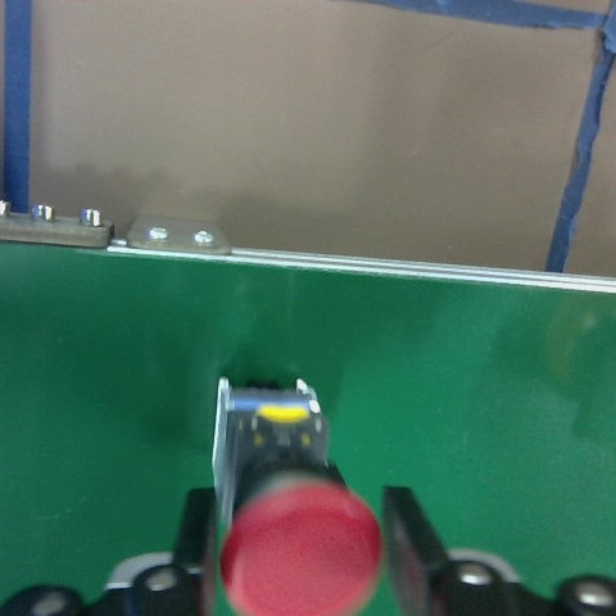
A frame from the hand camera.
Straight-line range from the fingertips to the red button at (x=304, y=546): 0.016 meters.
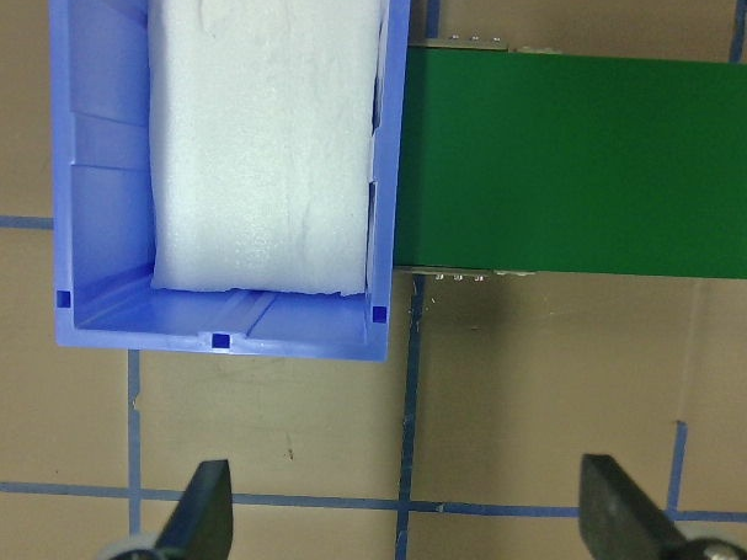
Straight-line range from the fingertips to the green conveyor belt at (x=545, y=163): 0.294 meters.
